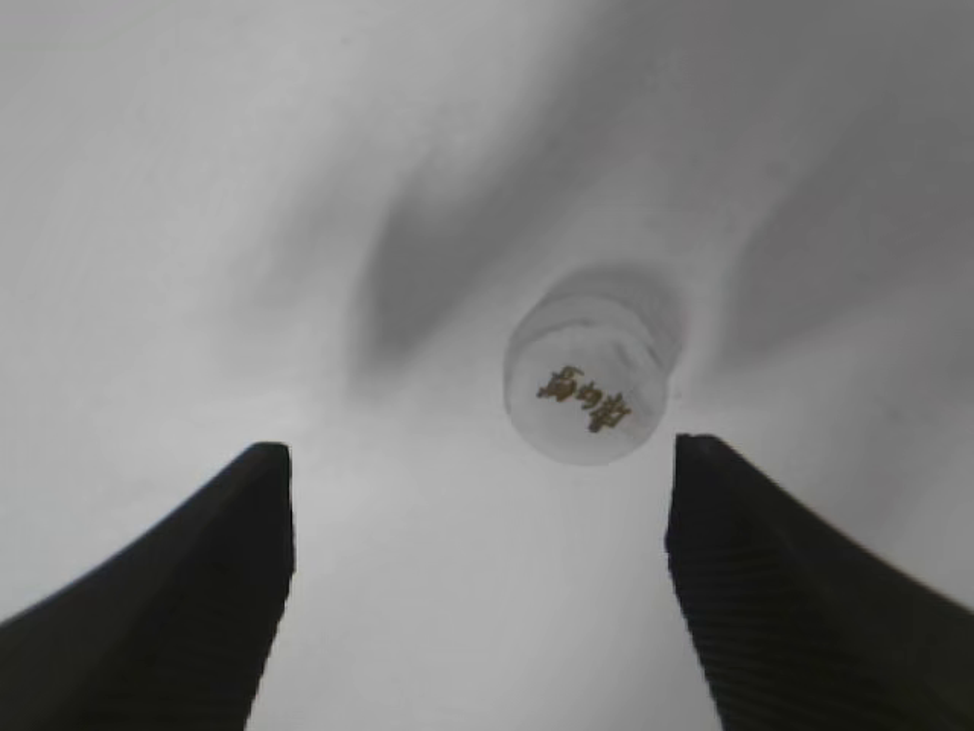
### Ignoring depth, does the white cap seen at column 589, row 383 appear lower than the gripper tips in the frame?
No

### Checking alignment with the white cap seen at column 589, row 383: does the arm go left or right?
Right

